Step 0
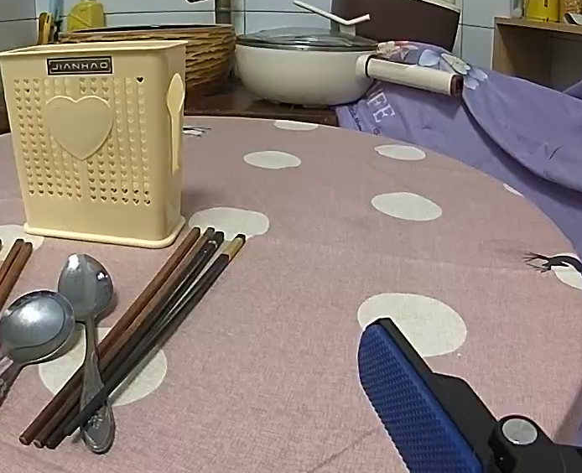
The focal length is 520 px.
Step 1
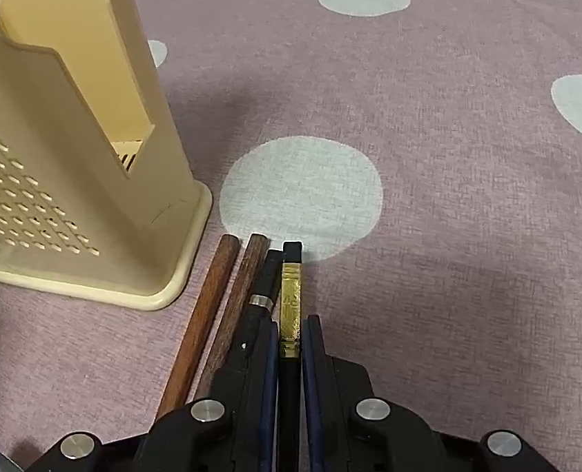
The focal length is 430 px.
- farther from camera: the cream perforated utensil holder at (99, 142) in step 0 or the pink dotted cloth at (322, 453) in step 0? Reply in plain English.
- Comparing the cream perforated utensil holder at (99, 142) in step 0 with the pink dotted cloth at (322, 453) in step 0, the object at greater depth is the cream perforated utensil holder.
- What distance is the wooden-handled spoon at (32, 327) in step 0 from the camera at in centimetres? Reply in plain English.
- The wooden-handled spoon at (32, 327) in step 0 has a depth from the camera of 25.4 cm.
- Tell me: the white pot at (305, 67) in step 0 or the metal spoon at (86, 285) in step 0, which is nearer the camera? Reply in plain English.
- The white pot at (305, 67) in step 0 and the metal spoon at (86, 285) in step 0 differ in depth, and the closer of them is the metal spoon.
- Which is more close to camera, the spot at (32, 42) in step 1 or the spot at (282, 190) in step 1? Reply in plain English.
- Between the spot at (282, 190) in step 1 and the spot at (32, 42) in step 1, the nearer to the camera turns out to be the spot at (32, 42) in step 1.
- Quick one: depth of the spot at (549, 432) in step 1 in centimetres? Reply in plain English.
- The distance between the camera and the spot at (549, 432) in step 1 comes out to 10.6 cm.
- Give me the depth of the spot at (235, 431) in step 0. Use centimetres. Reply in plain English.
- The spot at (235, 431) in step 0 is at a depth of 22.8 cm.
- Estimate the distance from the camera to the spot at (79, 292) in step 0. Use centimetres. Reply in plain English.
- From the lens, the spot at (79, 292) in step 0 is about 29.6 cm away.
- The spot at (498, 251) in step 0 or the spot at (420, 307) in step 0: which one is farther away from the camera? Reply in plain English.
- Out of the spot at (498, 251) in step 0 and the spot at (420, 307) in step 0, the one further from the camera is the spot at (498, 251) in step 0.
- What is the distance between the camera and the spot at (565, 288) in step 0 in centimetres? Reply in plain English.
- The estimated depth of the spot at (565, 288) in step 0 from the camera is 35.8 cm.
